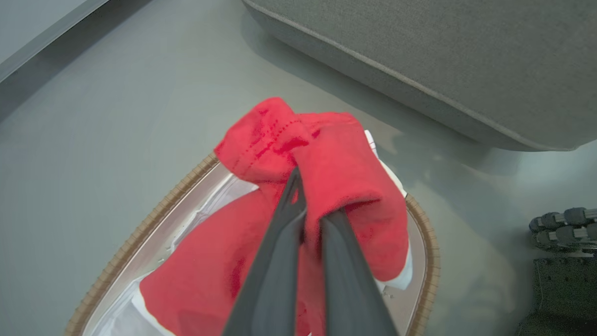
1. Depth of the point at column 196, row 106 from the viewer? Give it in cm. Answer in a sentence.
Looking through the camera, the point at column 196, row 106 is about 41.4 centimeters away.
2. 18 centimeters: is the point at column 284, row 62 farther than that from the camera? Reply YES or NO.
YES
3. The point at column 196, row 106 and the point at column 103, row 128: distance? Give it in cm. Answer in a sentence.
The actual distance between the point at column 196, row 106 and the point at column 103, row 128 is close to 15.4 centimeters.
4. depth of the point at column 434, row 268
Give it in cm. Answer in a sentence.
The point at column 434, row 268 appears at a camera distance of 20.9 centimeters.
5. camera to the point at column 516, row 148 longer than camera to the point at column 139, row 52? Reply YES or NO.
NO
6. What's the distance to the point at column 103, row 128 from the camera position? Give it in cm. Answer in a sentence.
The camera sees the point at column 103, row 128 at a depth of 39.2 centimeters.
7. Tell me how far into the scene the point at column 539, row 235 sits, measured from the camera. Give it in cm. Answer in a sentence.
The picture puts the point at column 539, row 235 at a depth of 34.0 centimeters.
